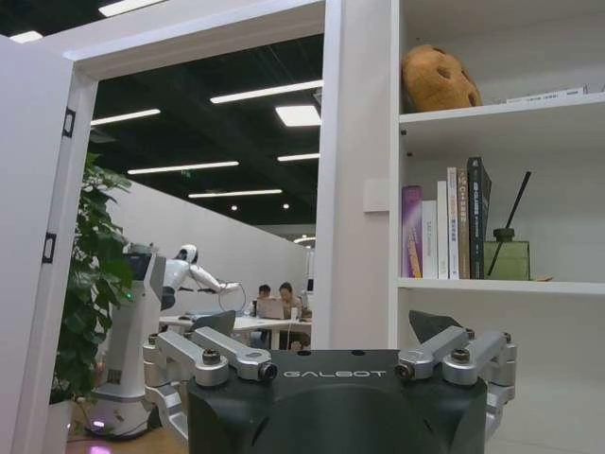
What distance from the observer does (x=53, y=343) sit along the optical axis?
57.20 inches

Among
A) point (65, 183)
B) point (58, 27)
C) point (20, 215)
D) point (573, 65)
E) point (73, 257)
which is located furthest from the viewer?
point (58, 27)

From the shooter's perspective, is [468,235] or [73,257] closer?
[468,235]

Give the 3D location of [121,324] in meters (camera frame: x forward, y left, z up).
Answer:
(2.542, 1.235, -0.643)

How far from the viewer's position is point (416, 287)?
721 millimetres

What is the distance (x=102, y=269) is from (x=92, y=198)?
445 millimetres

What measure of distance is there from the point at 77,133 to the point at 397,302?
1.51m

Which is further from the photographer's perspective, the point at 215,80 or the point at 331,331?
the point at 215,80

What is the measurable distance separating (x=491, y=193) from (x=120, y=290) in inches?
81.05

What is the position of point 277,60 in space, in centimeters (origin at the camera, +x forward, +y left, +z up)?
(452.5, 29.1, 209.4)

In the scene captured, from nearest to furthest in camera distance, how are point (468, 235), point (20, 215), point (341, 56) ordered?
point (468, 235)
point (341, 56)
point (20, 215)

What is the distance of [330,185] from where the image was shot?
1.06 meters

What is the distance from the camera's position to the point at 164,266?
2.74 metres

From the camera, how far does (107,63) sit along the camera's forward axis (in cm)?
152.5

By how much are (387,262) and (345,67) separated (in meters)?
0.60

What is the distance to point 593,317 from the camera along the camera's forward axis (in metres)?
0.80

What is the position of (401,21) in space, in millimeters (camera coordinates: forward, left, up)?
(848, -231, 484)

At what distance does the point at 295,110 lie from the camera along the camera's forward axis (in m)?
5.03

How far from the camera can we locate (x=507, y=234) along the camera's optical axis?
77.2 cm

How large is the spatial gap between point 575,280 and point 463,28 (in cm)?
68.1

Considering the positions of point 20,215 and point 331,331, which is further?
point 20,215

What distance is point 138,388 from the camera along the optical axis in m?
2.43

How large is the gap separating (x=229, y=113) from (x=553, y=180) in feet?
16.75
